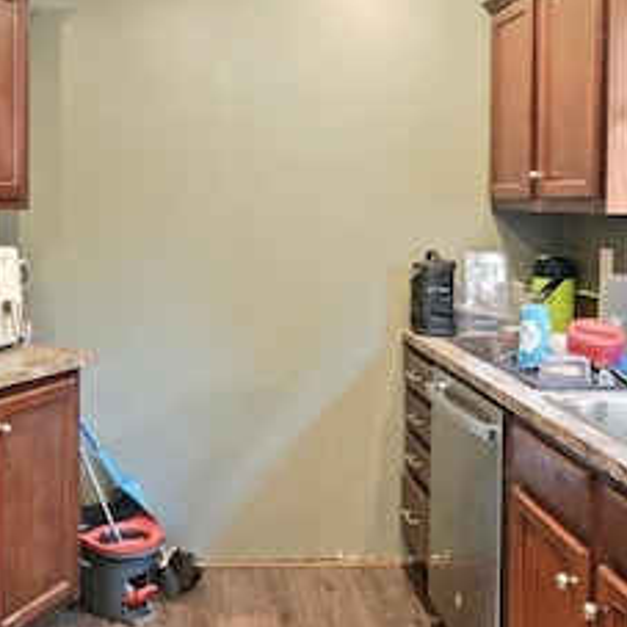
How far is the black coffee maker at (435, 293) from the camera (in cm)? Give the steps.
Opposite edges: (432, 250), (432, 336)
Actual size: about 33.4 cm
Apparent size = 336 - 250 = 86 px
Focal length: about 820 px
Distance from the camera = focal length * actual size / apparent size = 820 * 33.4 / 86 = 318.5 cm
